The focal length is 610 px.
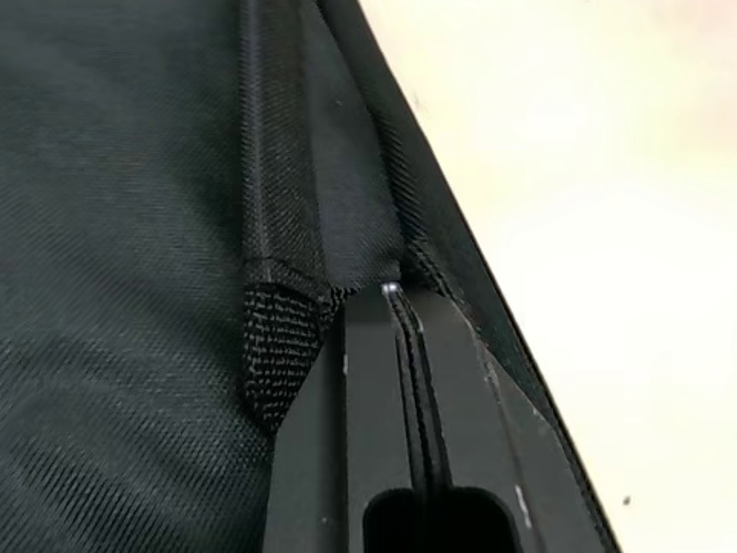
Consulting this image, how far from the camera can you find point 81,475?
0.080 meters

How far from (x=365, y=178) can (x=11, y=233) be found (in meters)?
0.062

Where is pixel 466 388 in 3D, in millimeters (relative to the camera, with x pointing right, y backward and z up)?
(11, -69, -12)

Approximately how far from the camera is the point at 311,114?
115 millimetres

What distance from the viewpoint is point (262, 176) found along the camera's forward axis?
3.97 inches

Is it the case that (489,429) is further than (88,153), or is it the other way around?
(88,153)

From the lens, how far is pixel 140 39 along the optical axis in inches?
5.02

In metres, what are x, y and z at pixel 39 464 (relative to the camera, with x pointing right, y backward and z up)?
(-0.045, -0.080, -0.026)

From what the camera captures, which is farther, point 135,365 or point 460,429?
point 135,365

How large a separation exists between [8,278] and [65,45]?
2.29 inches

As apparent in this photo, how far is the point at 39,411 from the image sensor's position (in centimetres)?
8.4

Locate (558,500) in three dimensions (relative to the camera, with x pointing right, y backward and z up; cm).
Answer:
(1.8, -6.1, -2.2)

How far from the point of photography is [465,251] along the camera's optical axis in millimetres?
112

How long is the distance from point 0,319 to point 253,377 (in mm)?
42

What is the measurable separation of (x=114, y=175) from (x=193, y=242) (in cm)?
2.1

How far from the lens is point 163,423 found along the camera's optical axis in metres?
0.085

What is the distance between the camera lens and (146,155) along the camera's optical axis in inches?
4.38

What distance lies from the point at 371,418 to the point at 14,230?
73mm

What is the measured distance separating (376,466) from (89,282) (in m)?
0.061

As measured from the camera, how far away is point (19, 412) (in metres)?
0.084

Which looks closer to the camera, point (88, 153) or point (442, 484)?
point (442, 484)
